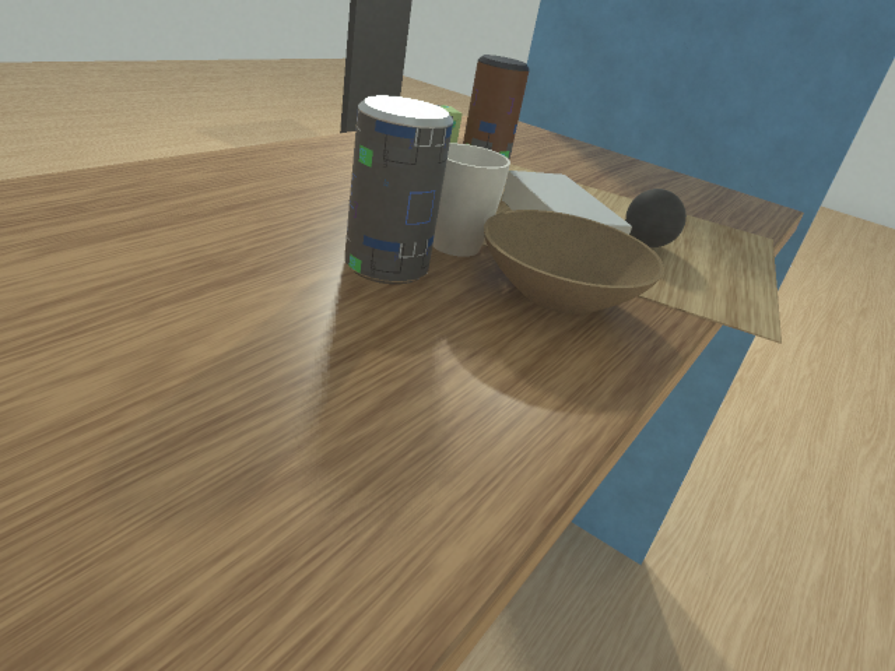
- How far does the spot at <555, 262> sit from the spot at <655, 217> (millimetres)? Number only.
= 131
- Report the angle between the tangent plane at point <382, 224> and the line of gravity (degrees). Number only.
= 0
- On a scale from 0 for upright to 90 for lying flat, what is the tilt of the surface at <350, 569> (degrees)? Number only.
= 90
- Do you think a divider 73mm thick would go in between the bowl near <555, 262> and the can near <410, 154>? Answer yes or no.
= no
